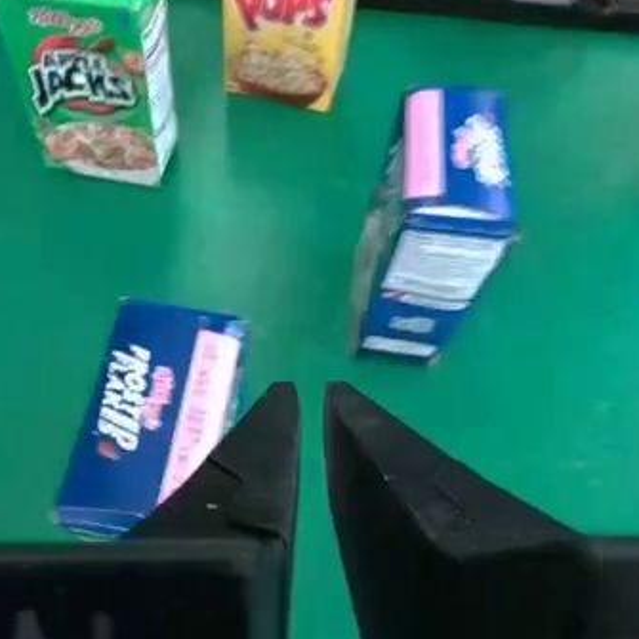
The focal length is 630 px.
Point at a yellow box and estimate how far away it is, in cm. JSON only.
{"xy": [290, 6], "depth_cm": 35.6}
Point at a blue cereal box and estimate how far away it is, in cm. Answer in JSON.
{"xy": [163, 405], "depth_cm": 18.1}
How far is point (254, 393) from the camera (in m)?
0.317
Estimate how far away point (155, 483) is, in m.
0.170
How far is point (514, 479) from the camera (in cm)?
29.9
